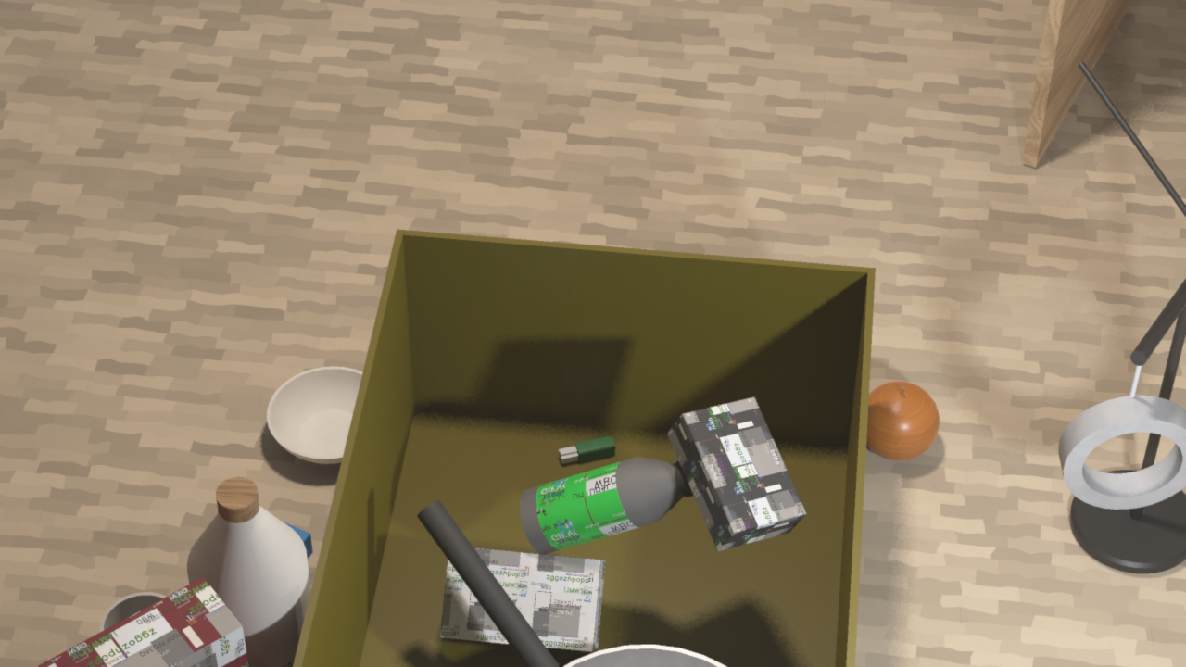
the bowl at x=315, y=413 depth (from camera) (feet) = 7.6
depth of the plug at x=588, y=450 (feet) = 7.4
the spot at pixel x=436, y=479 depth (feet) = 7.4
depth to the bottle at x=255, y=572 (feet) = 6.1
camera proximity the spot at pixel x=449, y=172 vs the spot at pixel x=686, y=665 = spot at pixel x=686, y=665
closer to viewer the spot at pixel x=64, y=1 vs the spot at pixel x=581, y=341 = spot at pixel x=581, y=341
